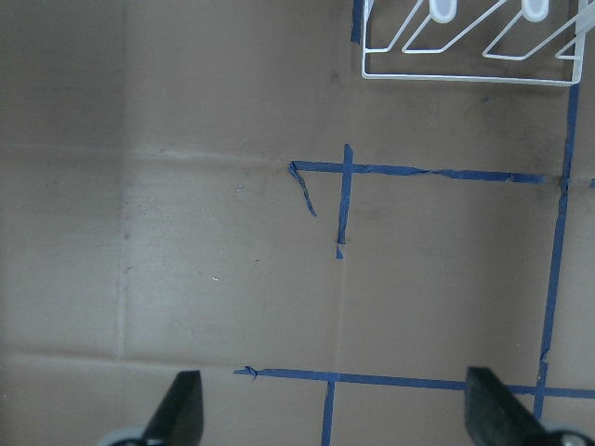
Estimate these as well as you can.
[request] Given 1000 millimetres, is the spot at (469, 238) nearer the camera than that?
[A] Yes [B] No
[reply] [A]
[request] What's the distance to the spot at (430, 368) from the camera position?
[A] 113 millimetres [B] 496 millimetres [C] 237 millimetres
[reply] [B]
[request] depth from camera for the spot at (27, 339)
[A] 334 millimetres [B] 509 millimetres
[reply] [B]
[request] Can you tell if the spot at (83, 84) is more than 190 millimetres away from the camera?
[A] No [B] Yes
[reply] [B]
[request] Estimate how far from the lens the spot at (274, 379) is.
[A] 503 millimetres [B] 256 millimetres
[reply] [A]
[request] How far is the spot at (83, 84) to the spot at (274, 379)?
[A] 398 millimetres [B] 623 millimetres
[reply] [A]
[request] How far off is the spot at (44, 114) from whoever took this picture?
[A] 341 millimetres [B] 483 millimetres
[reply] [B]
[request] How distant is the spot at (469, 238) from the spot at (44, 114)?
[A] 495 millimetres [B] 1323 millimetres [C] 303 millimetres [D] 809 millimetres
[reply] [A]
